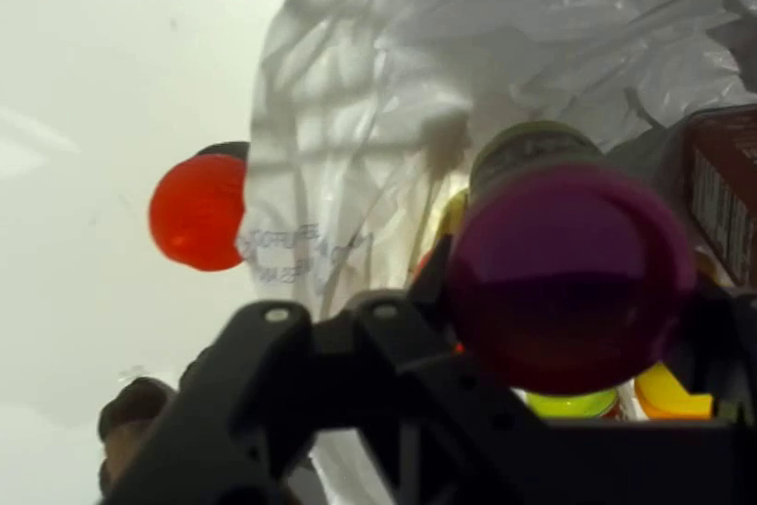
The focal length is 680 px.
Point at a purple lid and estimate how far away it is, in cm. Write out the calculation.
Position in the image: (569, 274)
Edges: (462, 219), (673, 322)
Size in the image = sqrt((673 - 462)^2 + (322 - 219)^2) = 235 px
Physical size: about 4.9 cm
Depth = focal length * physical size / size in the image = 680 * 4.9 / 235 = 14.2 cm
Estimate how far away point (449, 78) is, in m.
0.226
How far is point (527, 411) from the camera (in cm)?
9.0
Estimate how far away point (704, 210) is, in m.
0.219
